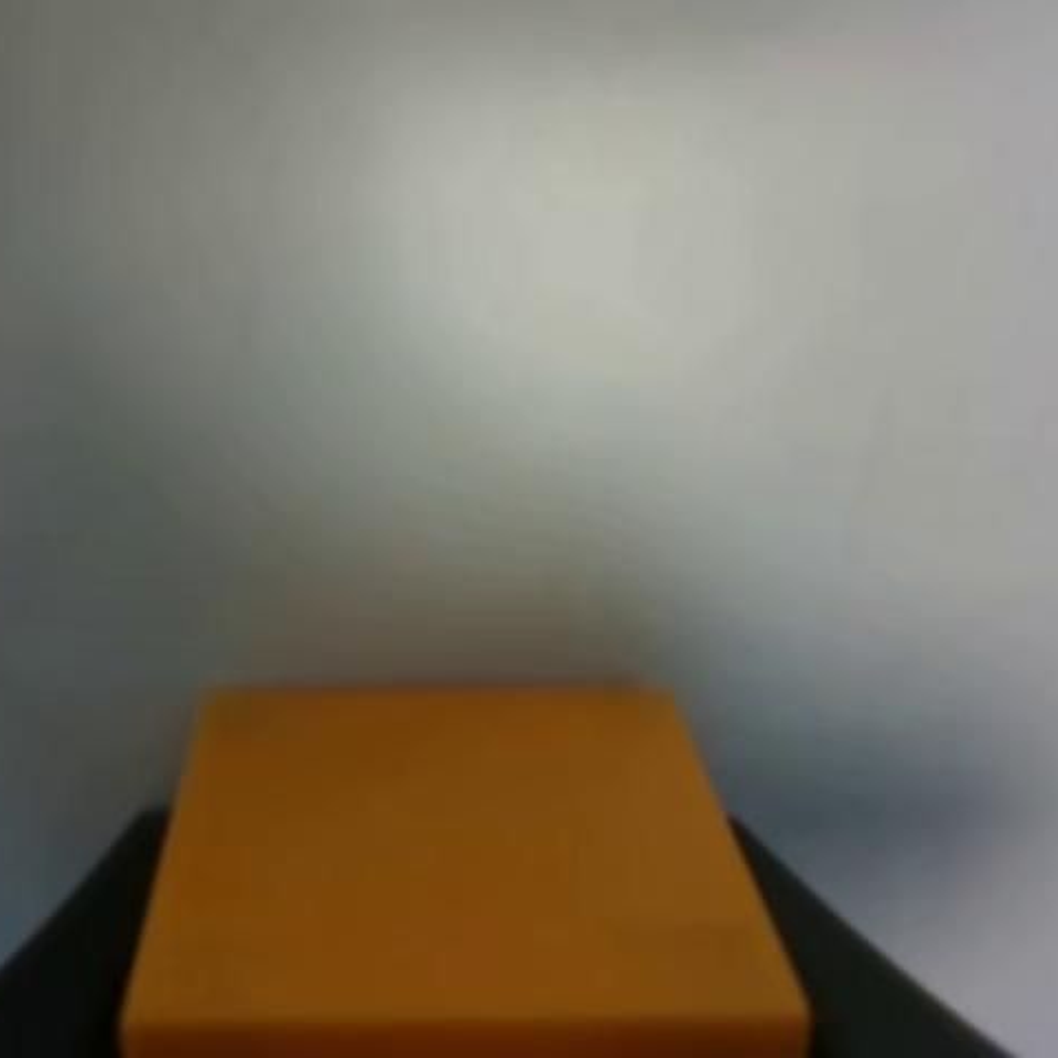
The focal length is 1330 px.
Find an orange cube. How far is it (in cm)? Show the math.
Location: (459, 871)
Opposite edges: (157, 873), (748, 873)
Size in the image = 748 - 157 = 591 px
Actual size ~ 4.3 cm
Distance = focal length * actual size / size in the image = 1330 * 4.3 / 591 = 9.7 cm
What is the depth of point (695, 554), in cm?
11.6
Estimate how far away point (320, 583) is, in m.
0.115
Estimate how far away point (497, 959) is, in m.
0.088
